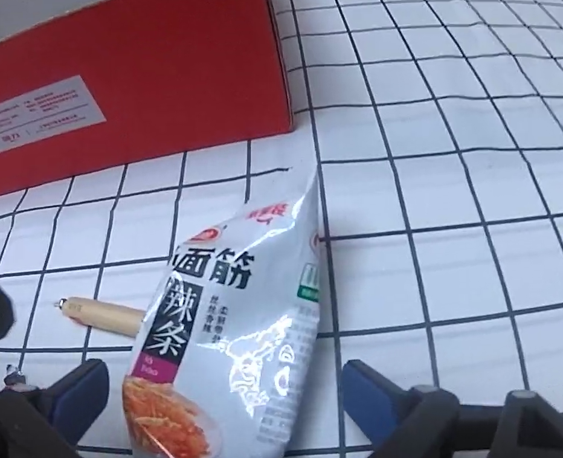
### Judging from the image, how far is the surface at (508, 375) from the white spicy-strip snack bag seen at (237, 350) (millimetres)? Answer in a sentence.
The distance of the surface at (508, 375) from the white spicy-strip snack bag seen at (237, 350) is about 107 millimetres.

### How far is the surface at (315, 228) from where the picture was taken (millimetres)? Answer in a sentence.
Measured from the camera, the surface at (315, 228) is 163 millimetres away.

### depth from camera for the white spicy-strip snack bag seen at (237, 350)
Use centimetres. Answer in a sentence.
The camera is separated from the white spicy-strip snack bag seen at (237, 350) by 14.6 centimetres.

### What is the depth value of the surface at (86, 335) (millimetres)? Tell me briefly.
The surface at (86, 335) is at a depth of 193 millimetres.

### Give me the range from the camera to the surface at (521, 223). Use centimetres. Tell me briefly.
The surface at (521, 223) is at a depth of 19.6 centimetres.

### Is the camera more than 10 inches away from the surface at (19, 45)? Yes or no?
no

